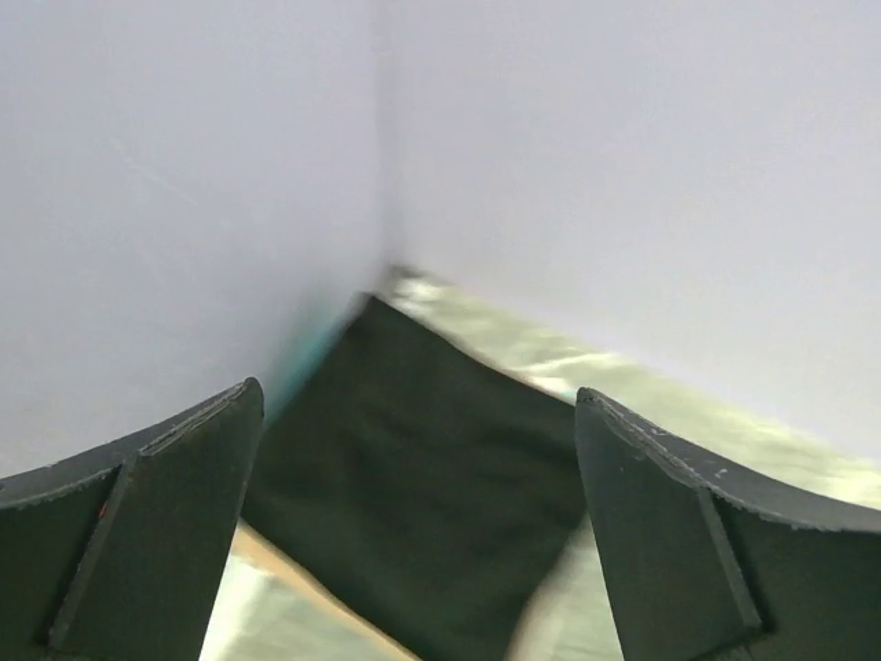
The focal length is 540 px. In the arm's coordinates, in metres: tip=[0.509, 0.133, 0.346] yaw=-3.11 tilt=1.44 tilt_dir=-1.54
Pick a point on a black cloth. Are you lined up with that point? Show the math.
Black cloth: at (417, 482)
Where the gripper would land if lowered vertically: (424, 560)
Error right in the picture ≈ -0.006 m
Error up in the picture ≈ 0.053 m
Picture right, in the arm's axes = (cos(yaw), sin(yaw)) = (cos(-3.11), sin(-3.11)) = (-1.000, -0.032)
Picture up, in the arm's axes = (-sin(yaw), cos(yaw)) = (0.032, -1.000)
Move = error right * picture right + error up * picture up = -0.006 * (-1.000, -0.032) + 0.053 * (0.032, -1.000) = (0.008, -0.053) m
Target = tip + move = (0.509, 0.133) + (0.008, -0.053) = (0.517, 0.080) m
Distance to move = sqrt(0.008^2 + (-0.053)^2) = 0.054 m
Lined up (within 0.02 m)? 0.054 >= 0.02, so no
